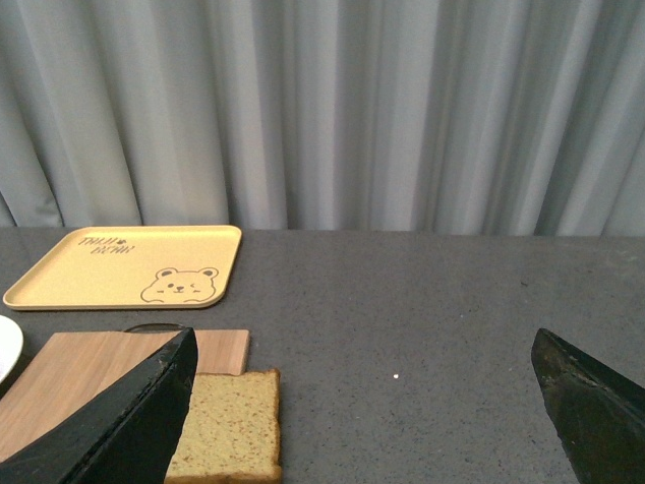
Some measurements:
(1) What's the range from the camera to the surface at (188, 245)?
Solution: 70.0cm
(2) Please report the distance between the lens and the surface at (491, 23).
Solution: 59.6cm
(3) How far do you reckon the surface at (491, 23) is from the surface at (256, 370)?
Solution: 58.5cm
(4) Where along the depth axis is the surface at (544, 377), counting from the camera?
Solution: 9.4cm
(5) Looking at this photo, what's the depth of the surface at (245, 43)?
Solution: 60.6cm
